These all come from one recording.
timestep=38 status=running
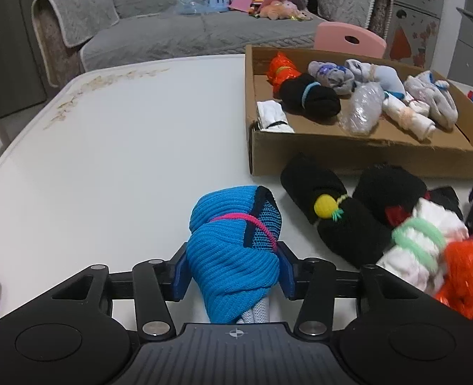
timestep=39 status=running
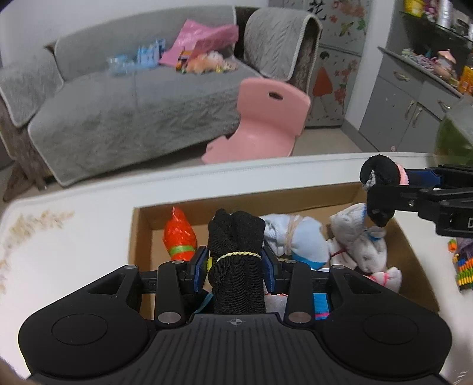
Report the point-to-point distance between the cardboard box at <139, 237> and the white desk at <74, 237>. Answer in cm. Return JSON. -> {"value_cm": 14.0}
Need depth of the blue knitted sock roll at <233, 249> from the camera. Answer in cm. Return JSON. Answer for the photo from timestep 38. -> {"value_cm": 11.6}
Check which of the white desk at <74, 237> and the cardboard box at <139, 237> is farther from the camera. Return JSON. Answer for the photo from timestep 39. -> {"value": "white desk"}
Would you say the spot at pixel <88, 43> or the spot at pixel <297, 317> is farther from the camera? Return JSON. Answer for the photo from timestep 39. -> {"value": "spot at pixel <88, 43>"}
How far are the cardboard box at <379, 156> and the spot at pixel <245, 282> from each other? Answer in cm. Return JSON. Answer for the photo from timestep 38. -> {"value_cm": 15.2}
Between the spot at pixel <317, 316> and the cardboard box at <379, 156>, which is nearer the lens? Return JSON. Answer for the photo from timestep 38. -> {"value": "spot at pixel <317, 316>"}
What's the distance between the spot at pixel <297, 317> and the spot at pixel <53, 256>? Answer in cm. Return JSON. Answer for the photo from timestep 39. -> {"value_cm": 33.4}
